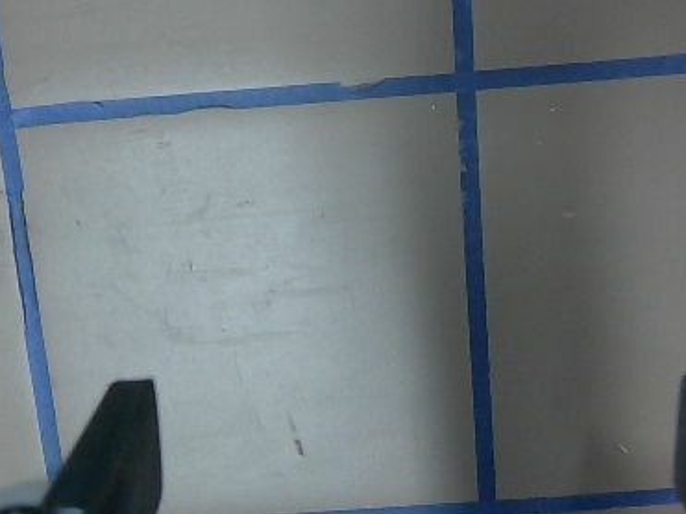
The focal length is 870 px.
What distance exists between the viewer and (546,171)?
441 mm

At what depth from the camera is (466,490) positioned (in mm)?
489

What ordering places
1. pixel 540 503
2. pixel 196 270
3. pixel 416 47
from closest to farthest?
pixel 416 47 < pixel 196 270 < pixel 540 503

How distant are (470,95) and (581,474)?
21.8 centimetres

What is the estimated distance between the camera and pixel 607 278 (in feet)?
1.492

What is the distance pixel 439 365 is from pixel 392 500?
83 mm

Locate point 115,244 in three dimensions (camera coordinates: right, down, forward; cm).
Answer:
(-12.0, -0.7, 45.8)

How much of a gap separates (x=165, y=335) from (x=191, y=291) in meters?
0.029

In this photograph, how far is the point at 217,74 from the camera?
0.433m

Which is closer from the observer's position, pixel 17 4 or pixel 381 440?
pixel 17 4

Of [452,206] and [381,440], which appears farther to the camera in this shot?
[381,440]

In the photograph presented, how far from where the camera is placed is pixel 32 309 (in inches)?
18.47

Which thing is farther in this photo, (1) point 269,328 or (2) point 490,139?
(1) point 269,328

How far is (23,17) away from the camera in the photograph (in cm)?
42.8

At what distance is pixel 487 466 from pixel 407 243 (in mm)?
134

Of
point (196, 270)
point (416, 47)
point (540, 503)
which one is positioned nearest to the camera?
point (416, 47)

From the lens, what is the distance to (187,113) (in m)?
0.438

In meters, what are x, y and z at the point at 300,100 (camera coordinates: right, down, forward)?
(-0.022, -0.079, 0.435)

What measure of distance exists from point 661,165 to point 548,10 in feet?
0.324

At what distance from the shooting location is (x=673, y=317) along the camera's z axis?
45.9 cm

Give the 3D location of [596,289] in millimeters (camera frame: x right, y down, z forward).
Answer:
(133, 17, 456)

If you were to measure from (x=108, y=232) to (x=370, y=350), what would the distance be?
0.500ft

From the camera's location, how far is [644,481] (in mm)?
484
